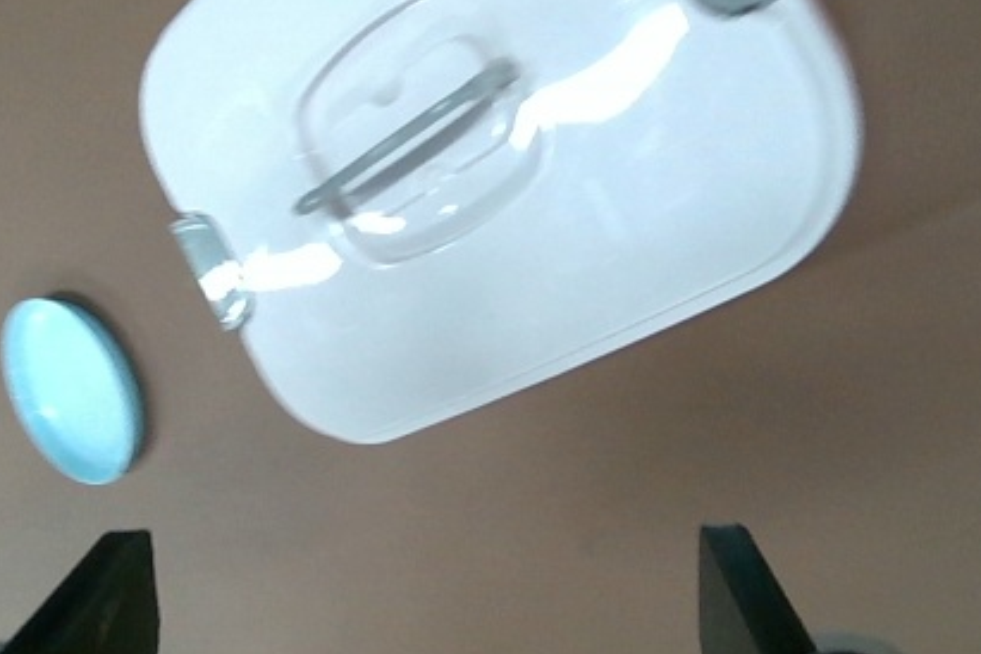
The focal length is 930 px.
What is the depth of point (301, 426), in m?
0.727
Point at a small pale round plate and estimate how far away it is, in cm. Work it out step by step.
Location: (70, 383)
Edge pixels: (29, 301), (117, 476)
Size in pixels = √((117 − 29)² + (476 − 301)²) = 196 px
Physical size ≈ 18.3 cm
Depth = focal length × physical size / size in pixels = 930 × 18.3 / 196 = 86.8 cm
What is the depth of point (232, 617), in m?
0.843
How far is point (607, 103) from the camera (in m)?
0.349
